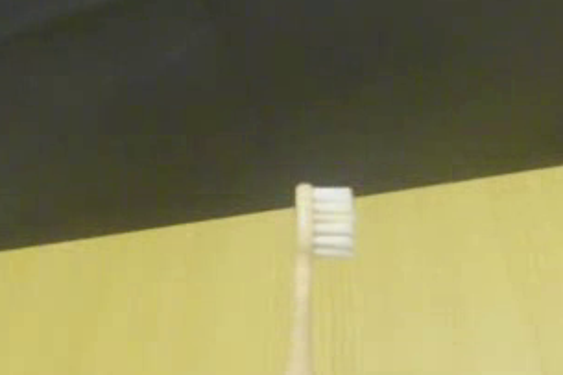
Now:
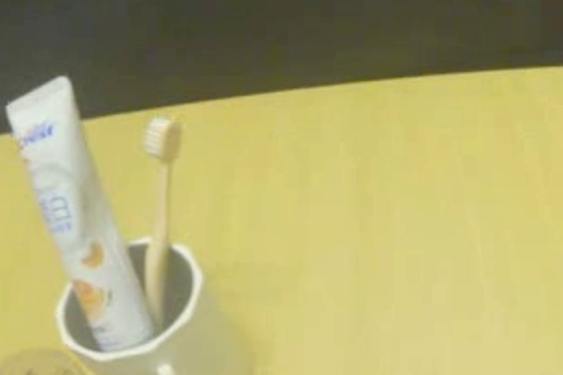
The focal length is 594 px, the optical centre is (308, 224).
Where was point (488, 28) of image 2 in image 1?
out of view
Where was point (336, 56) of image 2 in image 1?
[459, 134]
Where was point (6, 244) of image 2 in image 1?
out of view
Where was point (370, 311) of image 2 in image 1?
out of view
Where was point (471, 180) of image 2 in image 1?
out of view
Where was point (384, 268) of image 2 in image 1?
out of view
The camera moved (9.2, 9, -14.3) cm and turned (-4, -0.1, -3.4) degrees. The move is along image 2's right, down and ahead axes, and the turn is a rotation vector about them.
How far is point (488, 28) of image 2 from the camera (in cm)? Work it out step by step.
Same point in image 1: out of view, so can't triangulate
Depth ~ 53.5 cm
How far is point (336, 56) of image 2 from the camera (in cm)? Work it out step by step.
Same point in image 1: (459, 134)
Lens distortion: too large to triangulate
Depth ~ 57.5 cm
